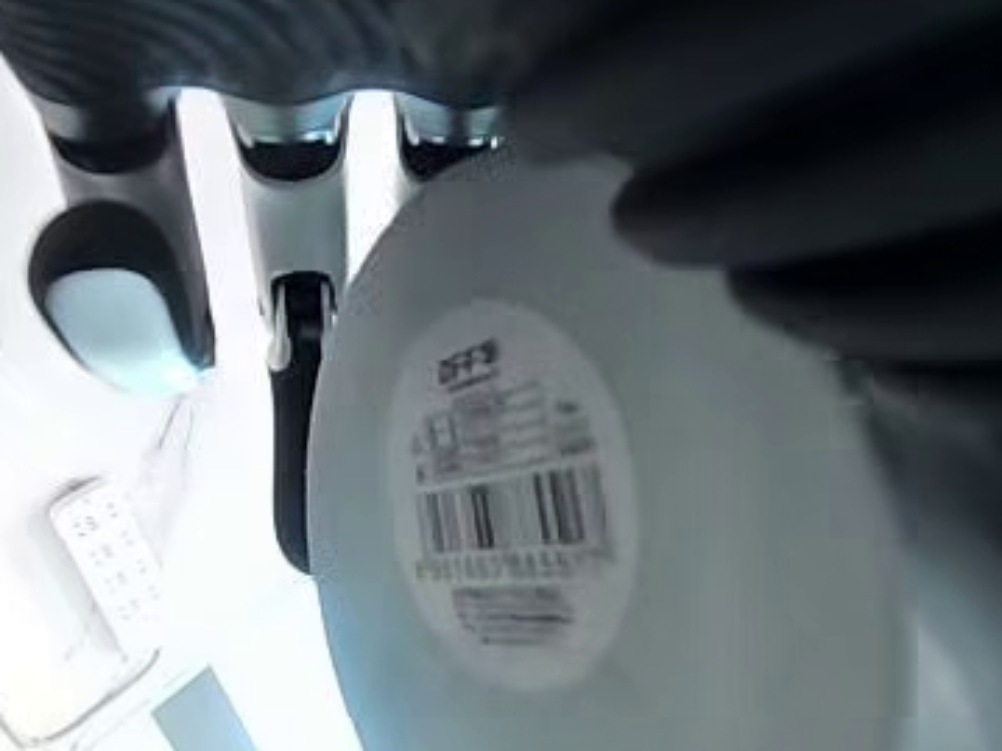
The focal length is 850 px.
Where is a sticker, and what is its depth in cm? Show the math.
Position in the image: (509, 453)
Edge pixels: (485, 303), (540, 688)
Apparent span = sqrt((540 - 485)^2 + (688 - 303)^2) = 389 px
Physical span ≈ 4.3 cm
Distance from the camera = focal length * physical span / apparent span = 850 * 4.3 / 389 = 9.4 cm
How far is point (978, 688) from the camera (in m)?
0.065
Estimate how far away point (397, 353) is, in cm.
10.6
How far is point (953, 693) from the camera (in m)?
0.064
